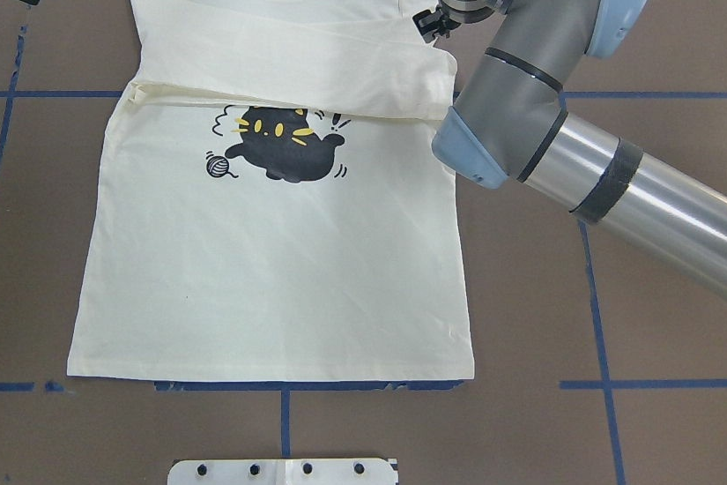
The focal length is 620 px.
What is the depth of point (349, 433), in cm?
73.8
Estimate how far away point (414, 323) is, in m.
0.78
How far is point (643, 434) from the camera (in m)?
0.74
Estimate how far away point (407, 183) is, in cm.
85.0
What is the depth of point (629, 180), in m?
0.51
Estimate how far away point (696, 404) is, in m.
0.76
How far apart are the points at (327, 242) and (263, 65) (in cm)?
27.9
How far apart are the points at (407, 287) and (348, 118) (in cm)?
25.2
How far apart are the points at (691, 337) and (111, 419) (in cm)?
73.2
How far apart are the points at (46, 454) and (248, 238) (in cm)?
34.8
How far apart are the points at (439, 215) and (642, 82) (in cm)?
37.7
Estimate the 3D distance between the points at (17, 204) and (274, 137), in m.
0.36
